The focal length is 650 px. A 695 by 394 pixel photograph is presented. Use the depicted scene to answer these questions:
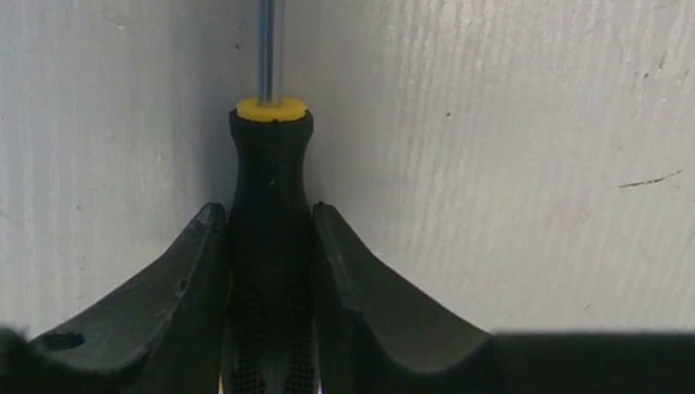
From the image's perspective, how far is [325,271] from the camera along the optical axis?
0.12 meters

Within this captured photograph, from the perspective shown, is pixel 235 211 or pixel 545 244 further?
pixel 545 244

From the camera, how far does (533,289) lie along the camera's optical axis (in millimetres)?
166

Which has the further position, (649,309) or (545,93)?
(649,309)

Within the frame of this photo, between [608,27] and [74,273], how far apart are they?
5.30 inches

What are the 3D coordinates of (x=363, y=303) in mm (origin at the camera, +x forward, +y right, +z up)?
(91, 2, -14)

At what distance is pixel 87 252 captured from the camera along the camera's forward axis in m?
0.15

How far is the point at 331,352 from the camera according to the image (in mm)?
110

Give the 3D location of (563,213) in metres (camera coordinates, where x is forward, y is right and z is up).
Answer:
(0.157, 0.050, -0.003)

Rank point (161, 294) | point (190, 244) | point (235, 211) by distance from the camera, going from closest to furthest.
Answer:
point (161, 294), point (190, 244), point (235, 211)

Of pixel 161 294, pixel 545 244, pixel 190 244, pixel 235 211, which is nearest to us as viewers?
pixel 161 294

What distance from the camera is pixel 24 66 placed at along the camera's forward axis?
13.2cm

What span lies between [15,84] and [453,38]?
0.10 meters

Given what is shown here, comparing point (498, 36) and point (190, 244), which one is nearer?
point (190, 244)

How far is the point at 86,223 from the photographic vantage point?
0.494 ft

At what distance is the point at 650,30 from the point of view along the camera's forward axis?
0.455 ft

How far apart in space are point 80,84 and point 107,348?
84 millimetres

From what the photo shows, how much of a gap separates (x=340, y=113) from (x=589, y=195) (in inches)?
2.40

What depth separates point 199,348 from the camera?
9.4 centimetres

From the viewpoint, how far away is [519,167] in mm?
151

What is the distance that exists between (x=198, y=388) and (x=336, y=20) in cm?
7.8

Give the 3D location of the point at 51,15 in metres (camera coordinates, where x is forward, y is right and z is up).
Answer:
(0.128, -0.062, 0.038)

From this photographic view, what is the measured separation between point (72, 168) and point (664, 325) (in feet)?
0.49
